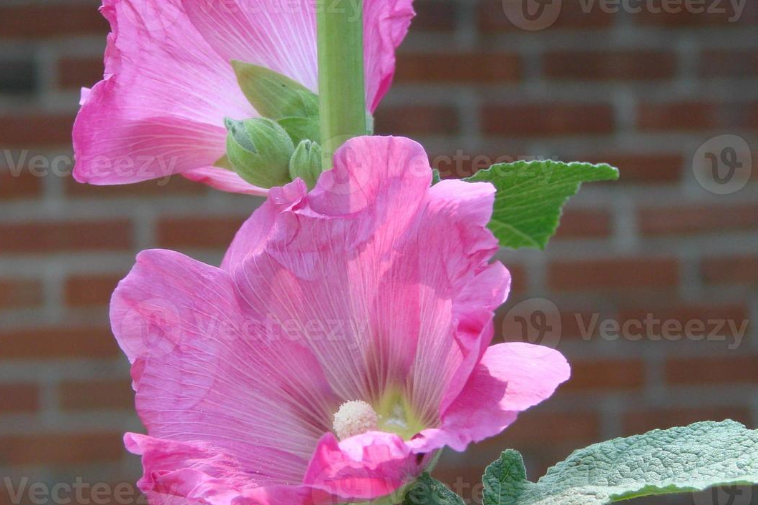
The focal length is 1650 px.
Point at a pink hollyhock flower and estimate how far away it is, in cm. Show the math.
Pixel: (321, 346)
Opposite edges: (144, 462), (492, 237)
Apparent size = √((492 - 144)² + (462 - 237)²) = 414 px
Actual size ≈ 9.0 cm
Distance from the camera = focal length × actual size / apparent size = 1650 × 9.0 / 414 = 35.9 cm
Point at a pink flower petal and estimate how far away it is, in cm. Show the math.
Pixel: (500, 393)
Opposite edges: (419, 448), (556, 350)
Apparent size = √((556 - 419)² + (448 - 350)²) = 168 px
Actual size ≈ 3.4 cm
Distance from the camera = focal length × actual size / apparent size = 1650 × 3.4 / 168 = 33.4 cm
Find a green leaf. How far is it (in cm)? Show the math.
Pixel: (535, 197)
Opposite edges: (489, 222), (608, 164)
Apparent size = √((608 - 489)² + (222 - 164)²) = 132 px
Actual size ≈ 3.4 cm
Distance from the camera = focal length × actual size / apparent size = 1650 × 3.4 / 132 = 42.5 cm
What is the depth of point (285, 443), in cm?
37.0
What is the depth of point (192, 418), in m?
0.360
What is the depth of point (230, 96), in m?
0.429
